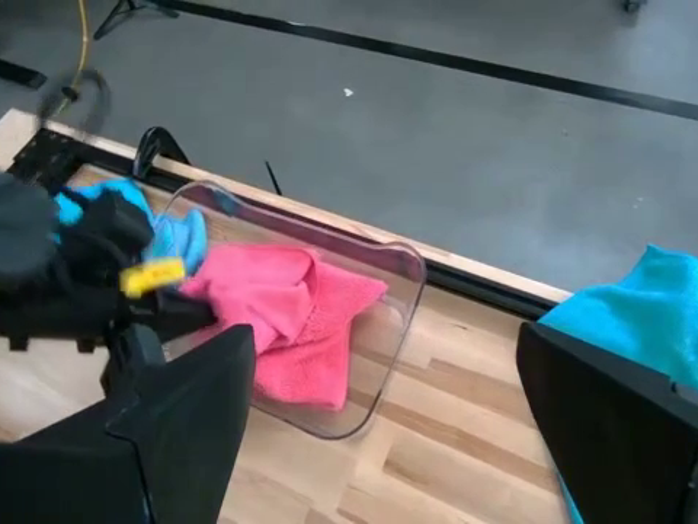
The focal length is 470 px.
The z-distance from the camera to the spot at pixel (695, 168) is 152 centimetres.
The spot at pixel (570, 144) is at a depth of 162 centimetres.
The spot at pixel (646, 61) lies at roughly 175 centimetres from the camera.
